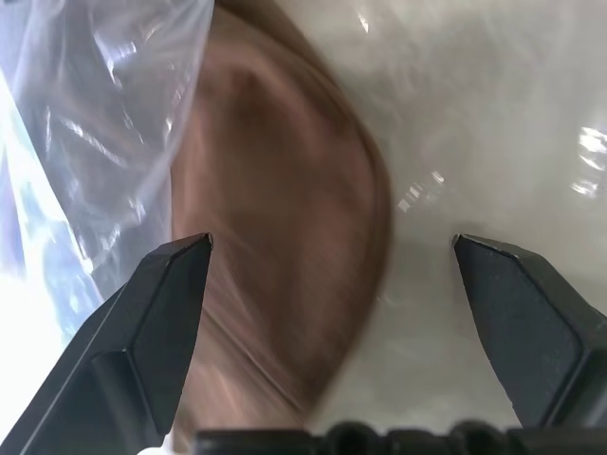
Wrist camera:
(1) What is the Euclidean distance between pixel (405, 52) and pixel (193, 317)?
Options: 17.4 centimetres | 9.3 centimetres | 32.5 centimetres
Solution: 9.3 centimetres
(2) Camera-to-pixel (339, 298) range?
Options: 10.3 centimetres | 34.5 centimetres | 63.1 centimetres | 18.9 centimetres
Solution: 10.3 centimetres
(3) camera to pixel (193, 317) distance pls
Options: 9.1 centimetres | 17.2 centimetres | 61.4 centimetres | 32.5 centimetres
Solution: 9.1 centimetres
